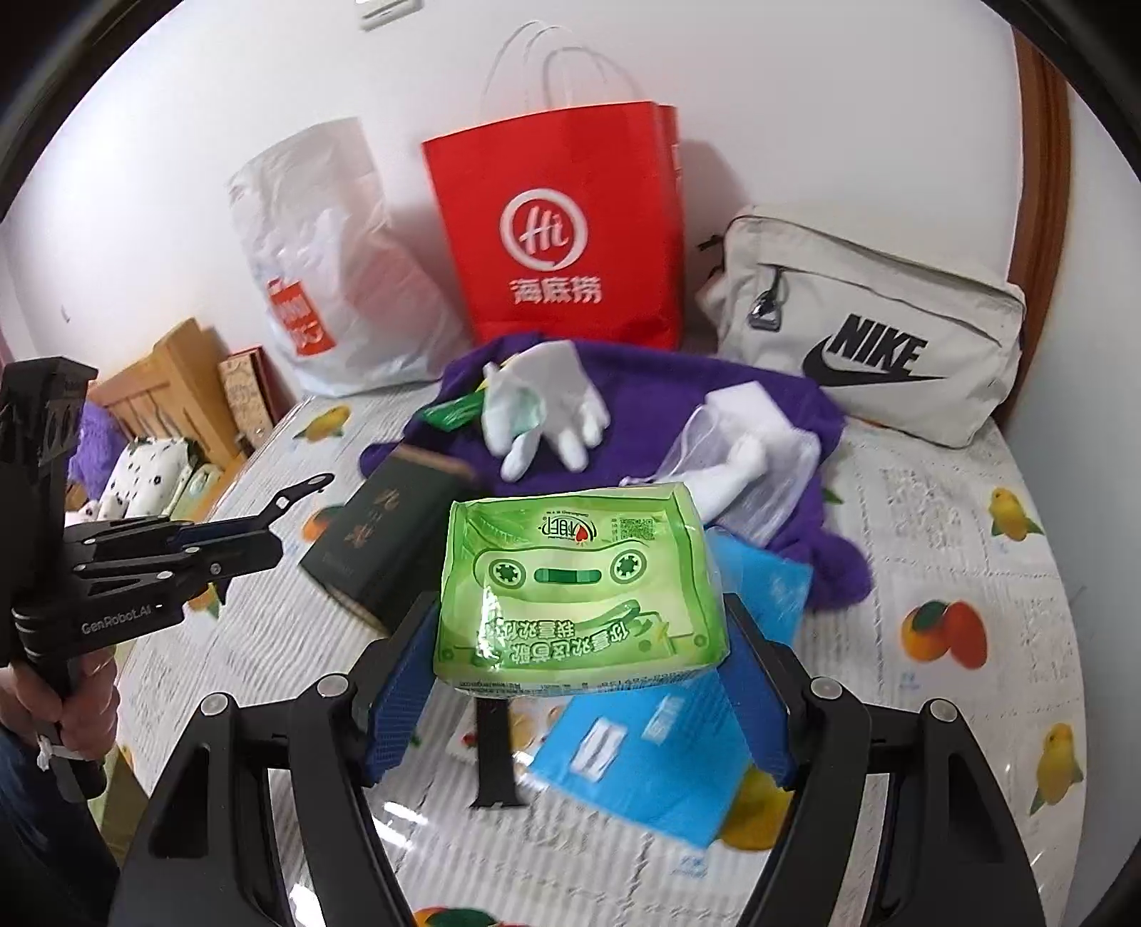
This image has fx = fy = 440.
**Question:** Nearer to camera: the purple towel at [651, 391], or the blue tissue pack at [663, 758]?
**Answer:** The blue tissue pack.

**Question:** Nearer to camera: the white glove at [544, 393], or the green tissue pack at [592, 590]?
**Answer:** The green tissue pack.

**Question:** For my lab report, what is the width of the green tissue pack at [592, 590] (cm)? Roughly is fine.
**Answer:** 7 cm.

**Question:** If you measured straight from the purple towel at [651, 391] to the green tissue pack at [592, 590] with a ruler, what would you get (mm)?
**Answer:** 332 mm.

